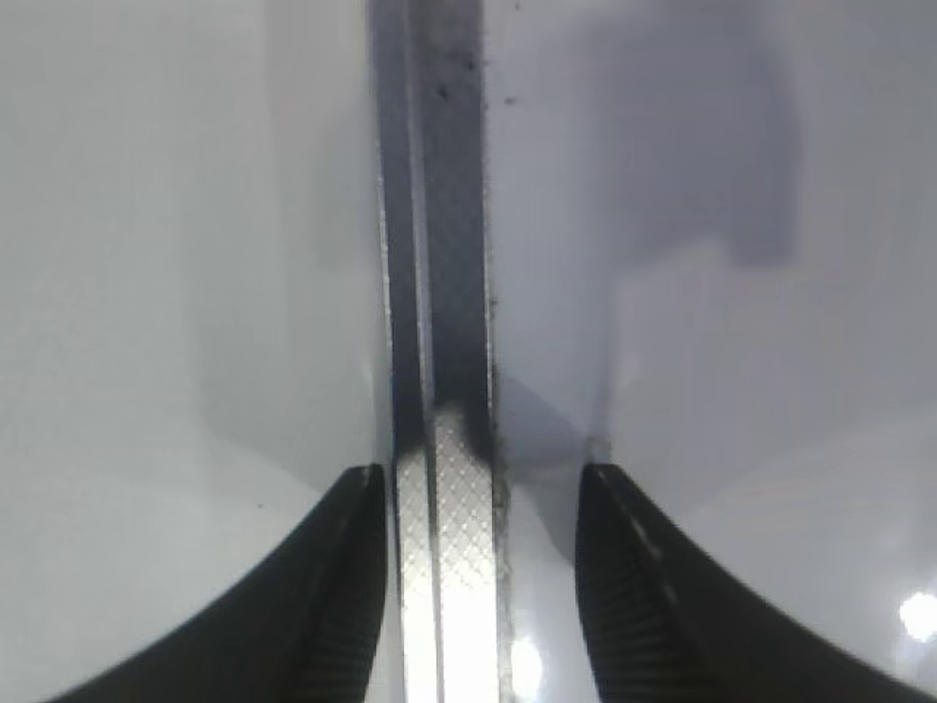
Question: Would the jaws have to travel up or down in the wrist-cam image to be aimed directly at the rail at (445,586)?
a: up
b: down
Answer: b

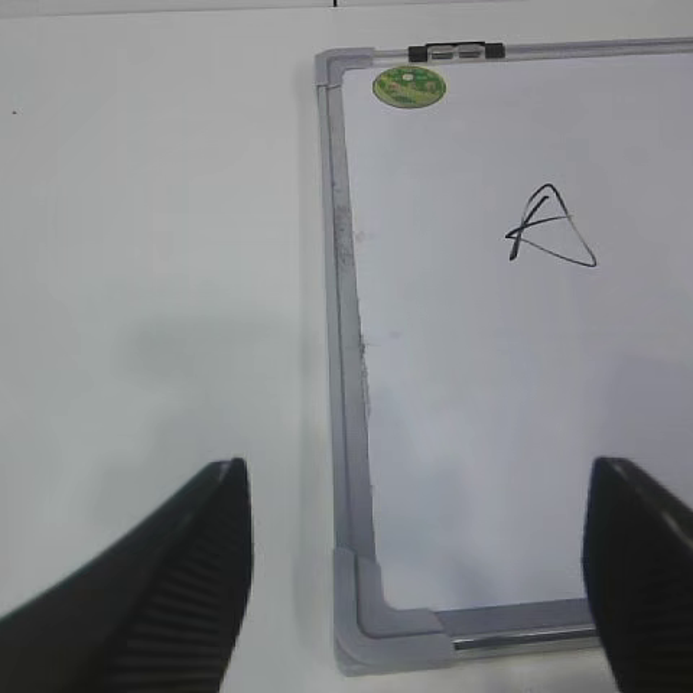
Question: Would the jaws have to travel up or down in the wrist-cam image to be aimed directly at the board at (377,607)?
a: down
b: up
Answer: a

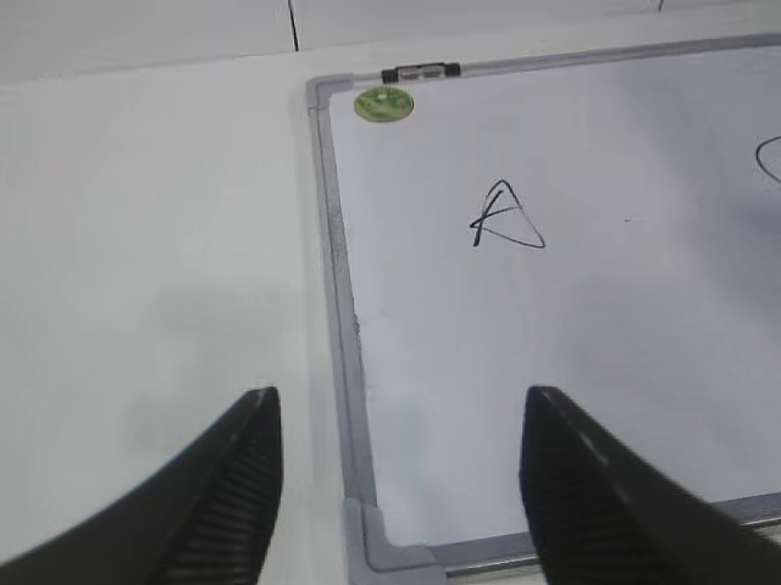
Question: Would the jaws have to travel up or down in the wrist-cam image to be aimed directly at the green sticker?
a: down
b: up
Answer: b

